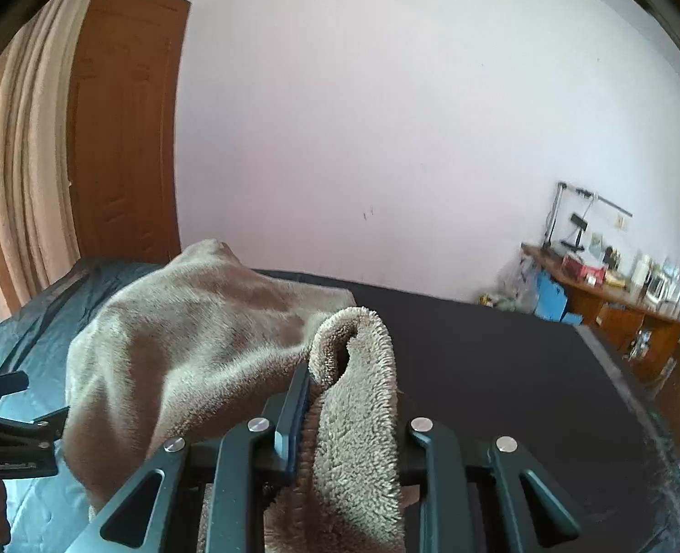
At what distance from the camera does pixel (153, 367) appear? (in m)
About 0.128 m.

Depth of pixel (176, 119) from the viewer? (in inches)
About 56.0 in.

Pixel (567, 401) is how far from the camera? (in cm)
About 25.4 cm.

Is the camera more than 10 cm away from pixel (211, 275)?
Yes.

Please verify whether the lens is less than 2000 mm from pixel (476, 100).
Yes.

